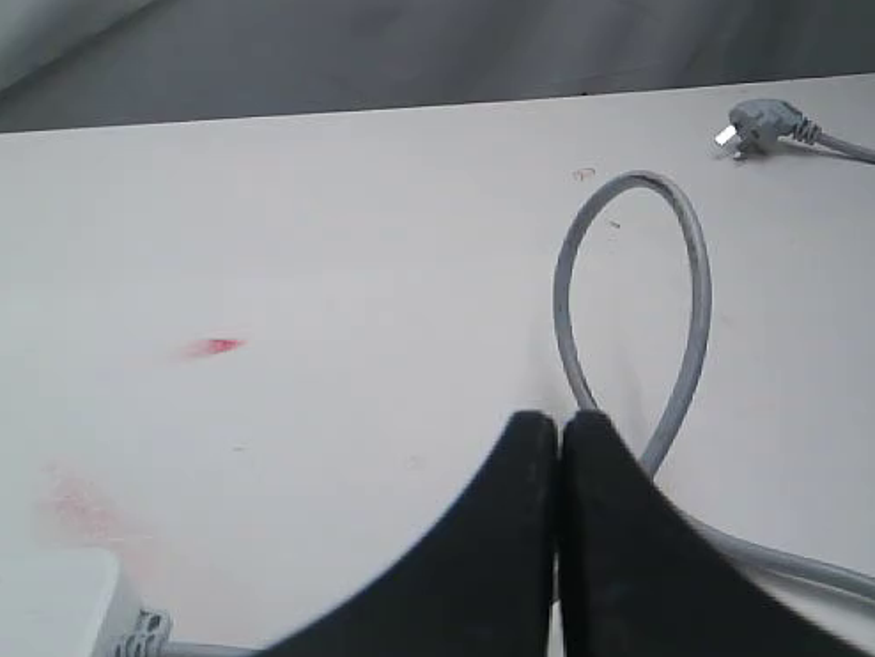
the 3d offset from hand to the power strip at pixel [45, 640] in hand frame
Answer in a sentence.
For the jaws to reach the power strip at pixel [45, 640], they need to travel 15.2 cm to the left, 12.2 cm down and 11.3 cm forward.
